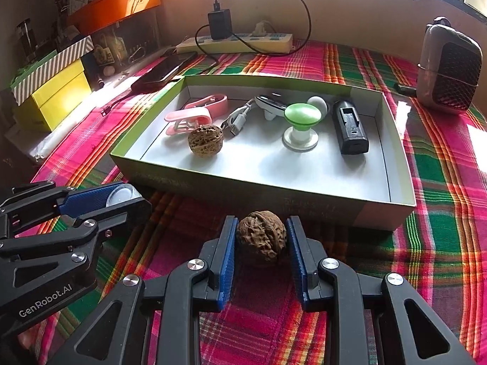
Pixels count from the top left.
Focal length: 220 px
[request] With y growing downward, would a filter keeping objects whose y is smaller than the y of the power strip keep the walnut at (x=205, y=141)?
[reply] No
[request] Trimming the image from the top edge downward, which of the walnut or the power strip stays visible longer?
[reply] The walnut
